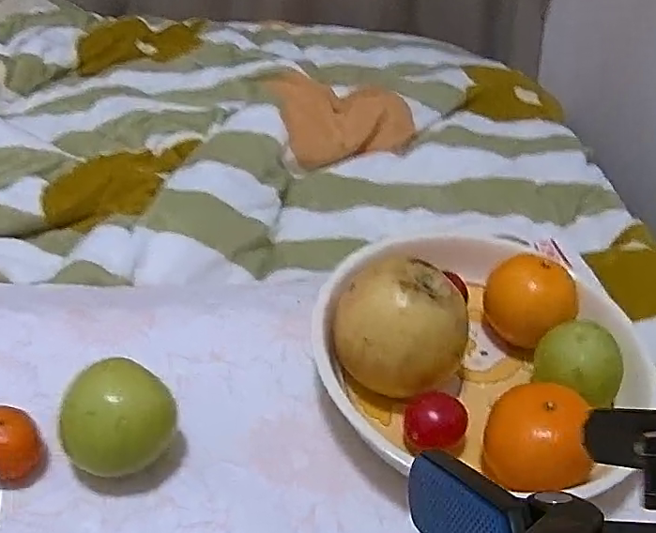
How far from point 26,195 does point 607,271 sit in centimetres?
64.4

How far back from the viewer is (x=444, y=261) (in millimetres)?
442

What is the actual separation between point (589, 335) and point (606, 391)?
3.1cm

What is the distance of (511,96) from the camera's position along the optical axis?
114.7 cm

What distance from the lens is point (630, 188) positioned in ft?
3.787

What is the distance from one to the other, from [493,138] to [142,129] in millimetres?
506

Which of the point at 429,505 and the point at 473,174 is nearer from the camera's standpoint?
the point at 429,505

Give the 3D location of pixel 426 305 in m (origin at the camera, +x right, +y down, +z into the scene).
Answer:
(0.048, 0.019, 0.341)

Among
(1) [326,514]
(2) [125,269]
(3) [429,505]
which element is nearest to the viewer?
(3) [429,505]

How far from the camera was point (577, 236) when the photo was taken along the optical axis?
84.5 centimetres

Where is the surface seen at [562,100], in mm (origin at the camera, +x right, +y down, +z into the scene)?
(487, -336, 1354)

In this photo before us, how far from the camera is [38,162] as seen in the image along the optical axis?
0.817 metres

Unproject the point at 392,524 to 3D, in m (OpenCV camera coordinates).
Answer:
(0.033, 0.120, 0.314)

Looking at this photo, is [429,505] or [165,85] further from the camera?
[165,85]

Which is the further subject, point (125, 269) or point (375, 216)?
point (375, 216)

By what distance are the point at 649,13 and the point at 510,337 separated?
90.7 cm

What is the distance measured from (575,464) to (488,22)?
1389mm

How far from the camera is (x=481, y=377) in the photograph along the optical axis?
0.390 meters

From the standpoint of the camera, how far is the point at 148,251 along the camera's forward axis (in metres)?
0.670

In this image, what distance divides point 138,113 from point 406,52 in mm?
558

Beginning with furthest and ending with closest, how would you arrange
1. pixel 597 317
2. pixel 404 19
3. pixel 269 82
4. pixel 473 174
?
pixel 404 19
pixel 269 82
pixel 473 174
pixel 597 317

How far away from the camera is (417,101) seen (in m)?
1.047

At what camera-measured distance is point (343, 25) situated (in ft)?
4.854
